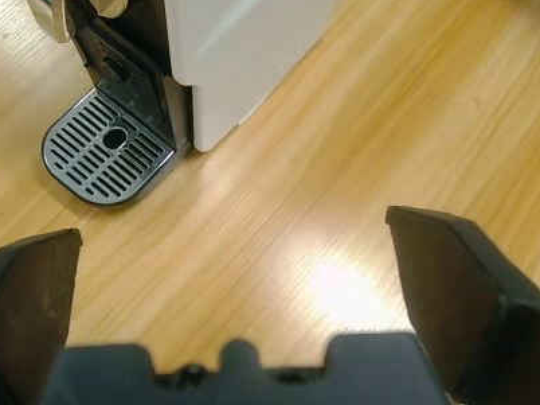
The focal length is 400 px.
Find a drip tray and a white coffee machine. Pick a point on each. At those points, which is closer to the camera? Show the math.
Drip tray: pixel (104, 154), depth ≈ 30.5 cm
White coffee machine: pixel (187, 11), depth ≈ 18.0 cm
Comparison: 18.0 < 30.5
Answer: white coffee machine
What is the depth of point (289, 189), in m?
0.339
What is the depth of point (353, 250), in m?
0.332
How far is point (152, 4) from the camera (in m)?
0.182
